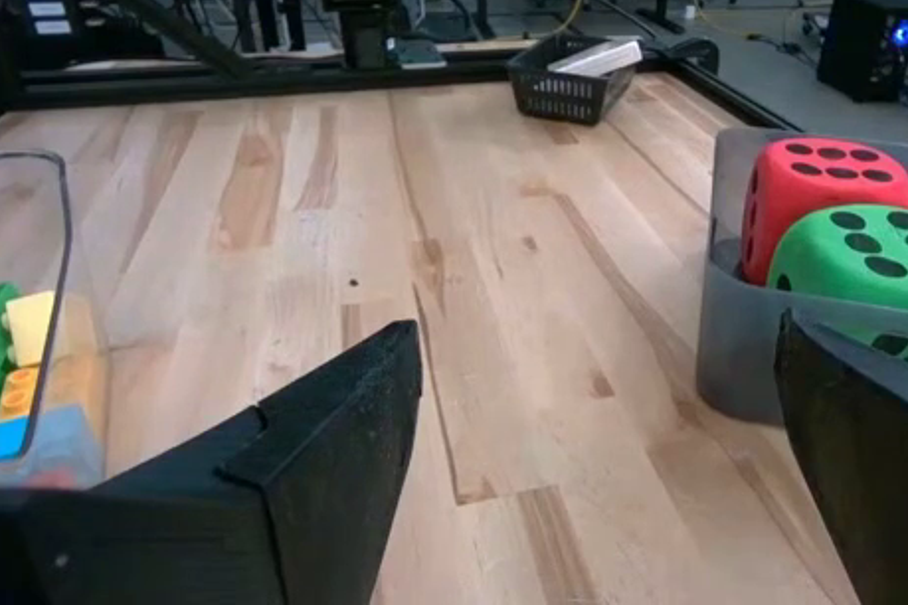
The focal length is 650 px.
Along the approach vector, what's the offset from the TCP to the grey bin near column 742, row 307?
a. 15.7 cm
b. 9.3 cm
a. 15.7 cm

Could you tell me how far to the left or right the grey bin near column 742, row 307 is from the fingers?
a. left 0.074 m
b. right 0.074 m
b. right 0.074 m

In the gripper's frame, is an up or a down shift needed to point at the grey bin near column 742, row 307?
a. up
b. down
b. down

